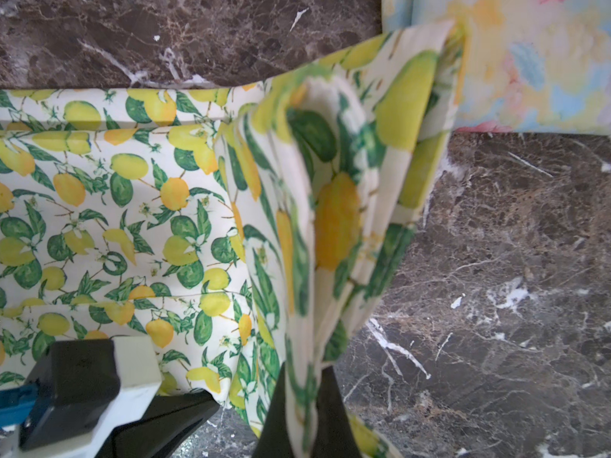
### Give me the range from the camera to pixel (x=32, y=213). (in inches) Leave out the unit.
8.0

### Give me the range from the camera to the pastel floral skirt at pixel (x=559, y=67). (in inches) Leave out the unit.
5.6

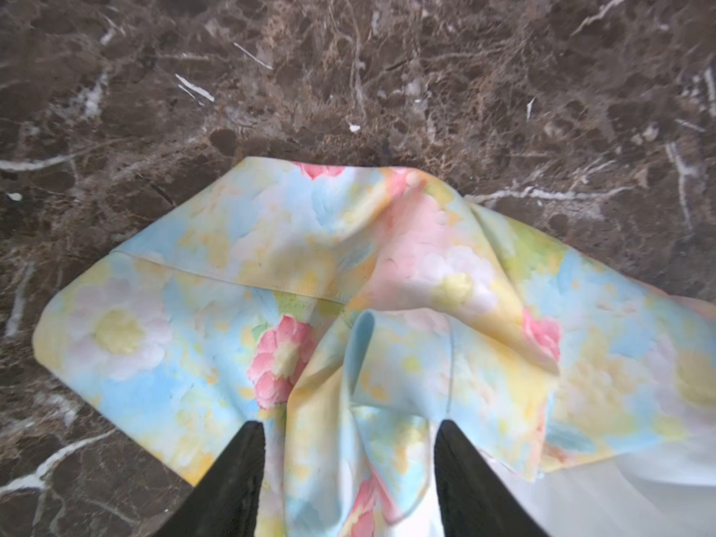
### Give me the range from the camera to the skirt at pixel (x=248, y=261). (in inches) Leave out the unit.
6.6

### Give me the range from the camera to pixel (x=294, y=290). (in inches) Leave out the unit.
6.7

